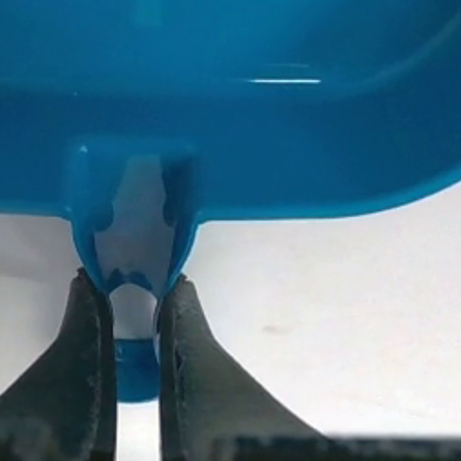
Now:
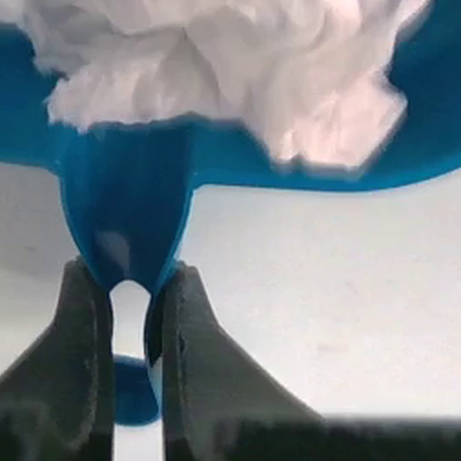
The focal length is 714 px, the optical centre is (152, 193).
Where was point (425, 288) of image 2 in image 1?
[378, 233]
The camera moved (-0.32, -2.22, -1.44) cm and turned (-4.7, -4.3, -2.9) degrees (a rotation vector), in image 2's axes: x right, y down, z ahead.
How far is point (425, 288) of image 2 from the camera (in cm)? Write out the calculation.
Match in image 1: (378, 233)
Lens distortion: small
Corrected for the turn = (378, 233) rotated by (4.7, 4.3, 2.9) degrees = (437, 188)
Disparity in y = 188 - 288 = -100 px
Pixels from centre = 188 - 193 = -5 px
Depth = (focal length · move down - pixels from centre · move ahead) / disparity = (714 · (-2.22) - (-5) · (-1.44)) / (-100) = (-1585.08 - 7.2) / (-100) = -1592.28 / (-100) = 15.9 cm
